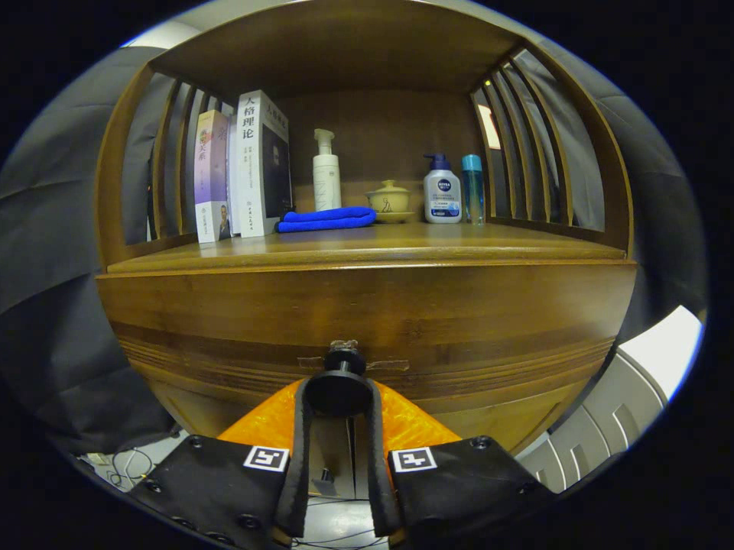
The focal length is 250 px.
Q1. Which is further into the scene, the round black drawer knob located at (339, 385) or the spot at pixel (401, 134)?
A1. spot at pixel (401, 134)

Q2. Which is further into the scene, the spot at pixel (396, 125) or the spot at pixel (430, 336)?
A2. spot at pixel (396, 125)

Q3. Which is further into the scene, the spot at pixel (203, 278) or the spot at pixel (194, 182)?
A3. spot at pixel (194, 182)

